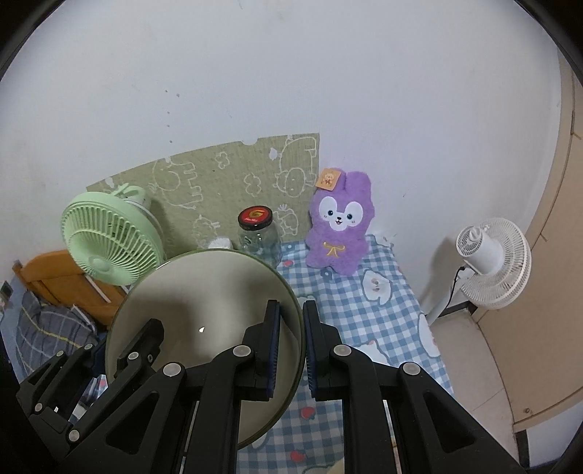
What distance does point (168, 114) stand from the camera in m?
0.330

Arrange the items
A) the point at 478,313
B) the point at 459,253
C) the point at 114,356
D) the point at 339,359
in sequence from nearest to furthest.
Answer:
the point at 339,359
the point at 114,356
the point at 459,253
the point at 478,313

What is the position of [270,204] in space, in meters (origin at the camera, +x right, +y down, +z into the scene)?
(-0.044, -0.103, 0.501)

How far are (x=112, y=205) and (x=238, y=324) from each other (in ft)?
0.826

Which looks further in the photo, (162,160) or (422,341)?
(162,160)

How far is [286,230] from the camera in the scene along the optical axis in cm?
55.4

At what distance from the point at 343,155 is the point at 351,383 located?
0.458 metres

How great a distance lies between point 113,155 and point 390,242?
0.760m

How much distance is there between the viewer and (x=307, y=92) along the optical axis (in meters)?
0.341

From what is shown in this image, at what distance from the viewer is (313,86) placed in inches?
13.18

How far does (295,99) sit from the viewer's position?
350mm

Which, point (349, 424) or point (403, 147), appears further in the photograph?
point (403, 147)

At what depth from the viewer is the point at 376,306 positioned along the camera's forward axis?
0.421m

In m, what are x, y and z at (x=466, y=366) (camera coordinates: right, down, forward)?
(0.971, 0.640, 0.820)

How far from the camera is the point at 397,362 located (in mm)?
328

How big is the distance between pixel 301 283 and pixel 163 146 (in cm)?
41.6

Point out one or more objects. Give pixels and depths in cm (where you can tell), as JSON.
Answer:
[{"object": "purple plush rabbit", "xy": [339, 226], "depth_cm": 43.6}, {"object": "white fan", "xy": [492, 263]}, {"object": "black lid", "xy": [255, 217], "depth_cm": 43.6}]

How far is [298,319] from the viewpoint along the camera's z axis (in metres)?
0.105
